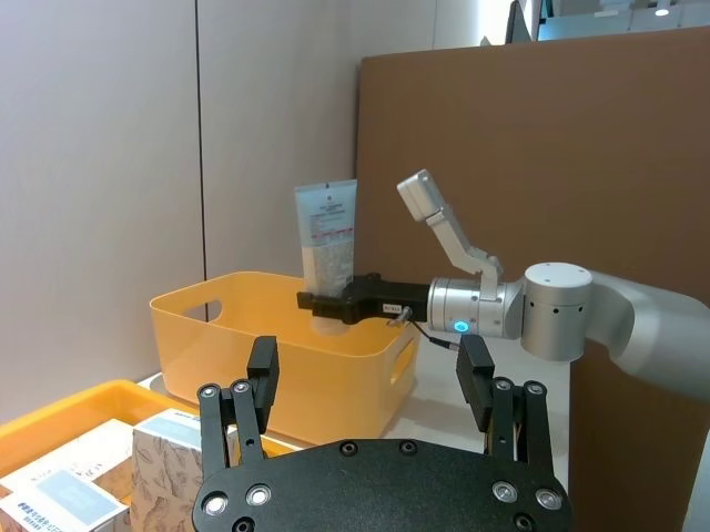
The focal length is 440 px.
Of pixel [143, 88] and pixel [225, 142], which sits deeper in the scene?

pixel [225, 142]

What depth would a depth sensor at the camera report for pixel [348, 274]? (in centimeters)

49.1 centimeters

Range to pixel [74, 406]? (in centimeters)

38.0 centimeters

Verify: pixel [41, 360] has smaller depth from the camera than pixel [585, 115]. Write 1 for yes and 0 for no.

1

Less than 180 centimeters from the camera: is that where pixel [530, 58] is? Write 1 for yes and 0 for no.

1

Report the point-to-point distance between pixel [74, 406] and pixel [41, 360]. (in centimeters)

10.3 centimeters

